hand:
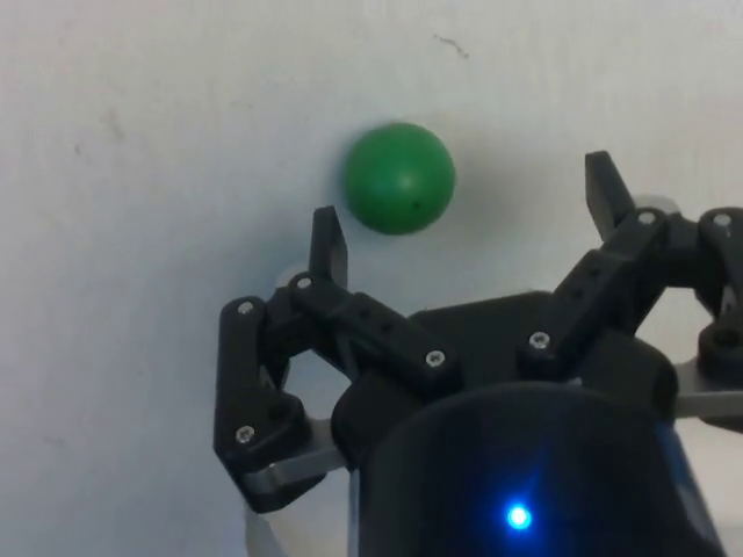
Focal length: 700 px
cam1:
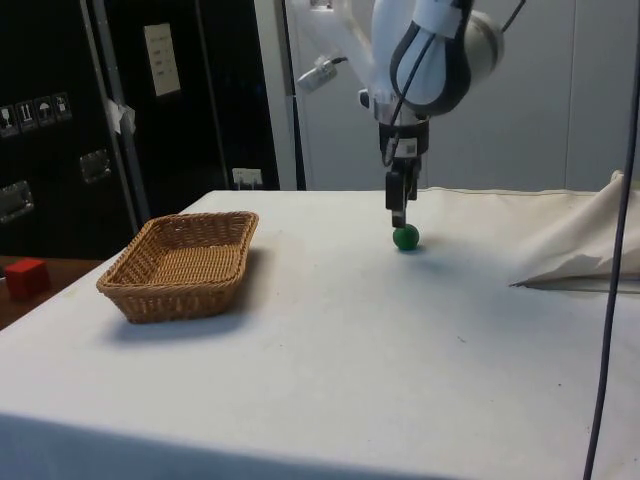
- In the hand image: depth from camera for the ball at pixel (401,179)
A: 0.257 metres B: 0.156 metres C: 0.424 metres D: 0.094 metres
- A: 0.257 metres
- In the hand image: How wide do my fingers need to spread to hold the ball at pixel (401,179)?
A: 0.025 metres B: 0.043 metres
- B: 0.043 metres
